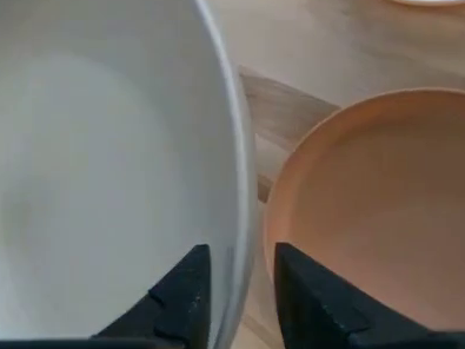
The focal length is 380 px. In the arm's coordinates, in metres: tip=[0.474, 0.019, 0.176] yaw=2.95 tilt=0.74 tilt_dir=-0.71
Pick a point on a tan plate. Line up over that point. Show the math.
Tan plate: pixel (425, 193)
Where the gripper would land: (244, 260)
Gap right in the image ≈ 0.018 m
Gap up in the image ≈ 0.017 m
Image right, in the arm's axes = (cos(yaw), sin(yaw)) = (cos(2.95), sin(2.95)) = (-0.982, 0.190)
Image up, in the arm's axes = (-sin(yaw), cos(yaw)) = (-0.190, -0.982)
Move = gap right × image right + gap up × image up = 0.018 × (-0.982, 0.190) + 0.017 × (-0.190, -0.982) = (-0.021, -0.013) m
Goal = tip + move = (0.474, 0.019) + (-0.021, -0.013) = (0.453, 0.006) m
Length of the move = √((-0.021)² + (-0.013)²) = 0.025 m
Lined up to begin with (within 0.02 m)? 0.025 ≥ 0.02, so no
